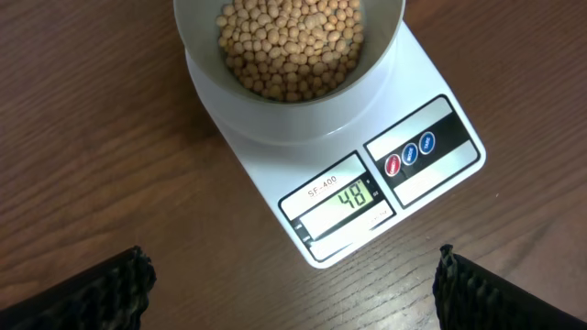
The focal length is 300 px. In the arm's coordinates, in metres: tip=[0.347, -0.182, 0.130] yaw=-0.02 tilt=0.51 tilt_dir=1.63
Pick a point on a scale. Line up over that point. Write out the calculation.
Scale: at (431, 110)
Spot straight below the gripper: (301, 222)
Offset right in the image ~ 0.090 m
Offset up in the image ~ 0.080 m
Image right, in the arm's axes = (cos(yaw), sin(yaw)) = (cos(-0.02), sin(-0.02)) = (1.000, -0.020)
Image up, in the arm's axes = (-sin(yaw), cos(yaw)) = (0.020, 1.000)
Move = offset right * image right + offset up * image up = 0.090 * (1.000, -0.020) + 0.080 * (0.020, 1.000) = (0.092, 0.078) m
Target = tip + move = (0.347, -0.182) + (0.092, 0.078) = (0.439, -0.104) m
Distance to move = sqrt(0.092**2 + 0.078**2) = 0.121 m
Lined up before moving (within 0.02 m)? 0.121 >= 0.02, so no
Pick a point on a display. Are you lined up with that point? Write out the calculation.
Display: at (344, 199)
Spot straight below the gripper: (301, 222)
Offset right in the image ~ 0.031 m
Offset up in the image ~ 0.017 m
Image right, in the arm's axes = (cos(yaw), sin(yaw)) = (cos(-0.02), sin(-0.02)) = (1.000, -0.020)
Image up, in the arm's axes = (-sin(yaw), cos(yaw)) = (0.020, 1.000)
Move = offset right * image right + offset up * image up = 0.031 * (1.000, -0.020) + 0.017 * (0.020, 1.000) = (0.031, 0.016) m
Target = tip + move = (0.347, -0.182) + (0.031, 0.016) = (0.378, -0.166) m
Distance to move = sqrt(0.031**2 + 0.016**2) = 0.035 m
Lined up (within 0.02 m)? 0.035 >= 0.02, so no
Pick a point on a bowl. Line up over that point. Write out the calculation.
Bowl: at (372, 67)
Spot straight below the gripper: (301, 222)
Offset right in the image ~ 0.036 m
Offset up in the image ~ 0.085 m
Image right, in the arm's axes = (cos(yaw), sin(yaw)) = (cos(-0.02), sin(-0.02)) = (1.000, -0.020)
Image up, in the arm's axes = (-sin(yaw), cos(yaw)) = (0.020, 1.000)
Move = offset right * image right + offset up * image up = 0.036 * (1.000, -0.020) + 0.085 * (0.020, 1.000) = (0.038, 0.084) m
Target = tip + move = (0.347, -0.182) + (0.038, 0.084) = (0.385, -0.098) m
Distance to move = sqrt(0.038**2 + 0.084**2) = 0.092 m
Lined up before moving (within 0.02 m)? 0.092 >= 0.02, so no
